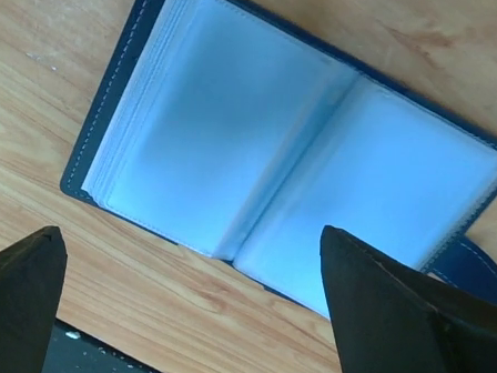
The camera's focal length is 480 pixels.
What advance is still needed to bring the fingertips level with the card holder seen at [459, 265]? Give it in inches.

0.8 inches

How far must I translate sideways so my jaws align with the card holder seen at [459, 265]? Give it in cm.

right by 12.0 centimeters

